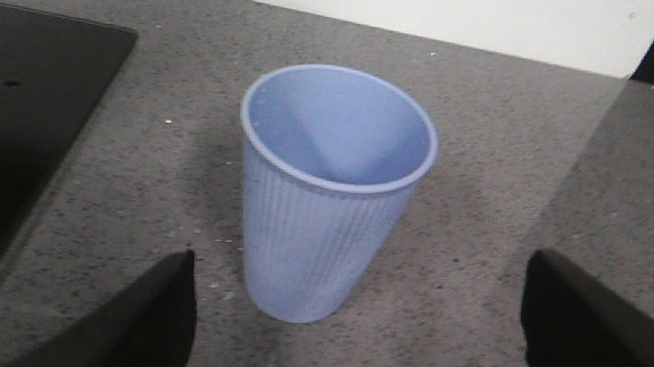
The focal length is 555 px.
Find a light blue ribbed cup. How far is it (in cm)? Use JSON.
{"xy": [331, 188], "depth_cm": 19.8}
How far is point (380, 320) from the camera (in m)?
0.285
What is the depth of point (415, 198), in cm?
36.6
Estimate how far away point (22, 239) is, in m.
0.270
